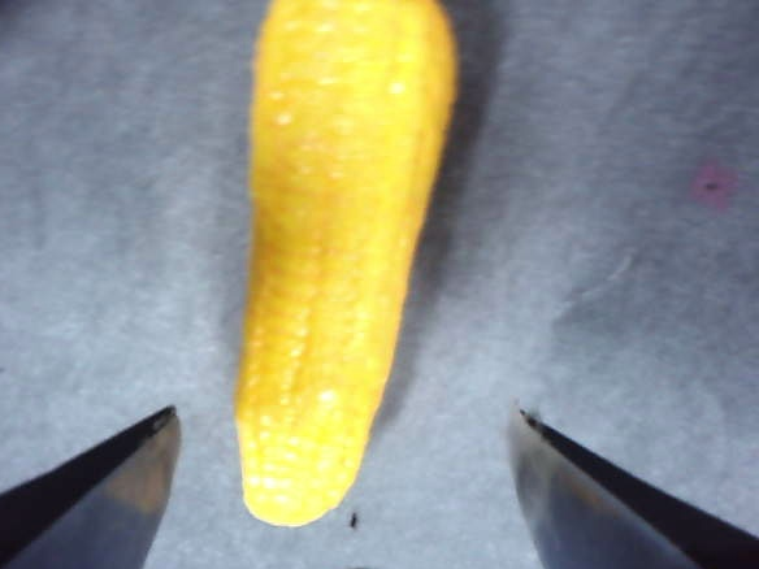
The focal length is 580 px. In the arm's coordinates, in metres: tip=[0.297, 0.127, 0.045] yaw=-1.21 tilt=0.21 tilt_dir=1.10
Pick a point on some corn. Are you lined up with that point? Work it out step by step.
Corn: pixel (337, 248)
Spot straight below the gripper: (367, 382)
Offset right in the picture ≈ -0.003 m
Offset up in the picture ≈ 0.041 m
Picture right, in the arm's axes = (cos(yaw), sin(yaw)) = (cos(-1.21), sin(-1.21)) = (0.353, -0.936)
Picture up, in the arm's axes = (-sin(yaw), cos(yaw)) = (0.936, 0.353)
Move = offset right · picture right + offset up · picture up = -0.003 · (0.353, -0.936) + 0.041 · (0.936, 0.353) = (0.037, 0.017) m
Target = tip + move = (0.297, 0.127) + (0.037, 0.017) = (0.334, 0.144) m
Distance to move = √(0.037² + 0.017²) = 0.041 m
Lined up (within 0.02 m)? 0.041 ≥ 0.02, so no
